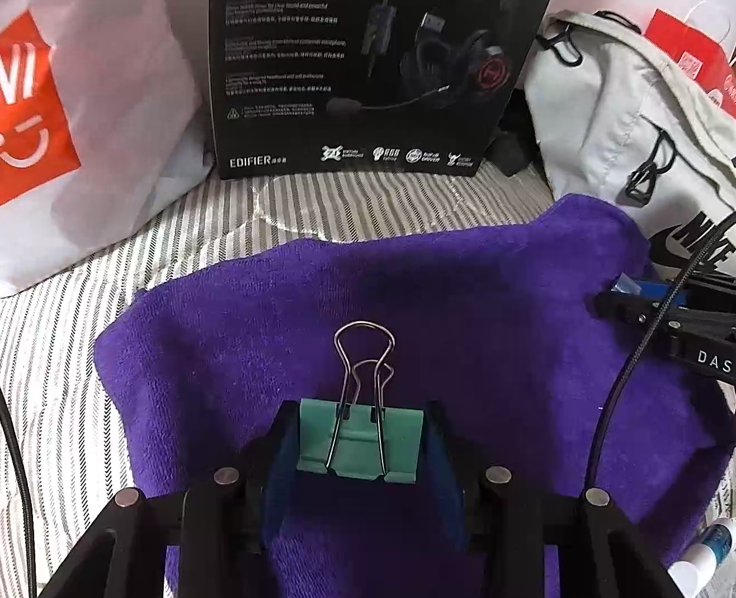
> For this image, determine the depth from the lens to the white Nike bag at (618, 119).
0.182 meters
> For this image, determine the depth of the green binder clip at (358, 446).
0.107 meters
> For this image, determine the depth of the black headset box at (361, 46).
0.165 meters
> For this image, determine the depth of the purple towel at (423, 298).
0.171 meters
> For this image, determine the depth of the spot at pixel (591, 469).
0.137 meters
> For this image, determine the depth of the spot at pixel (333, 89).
0.187 meters
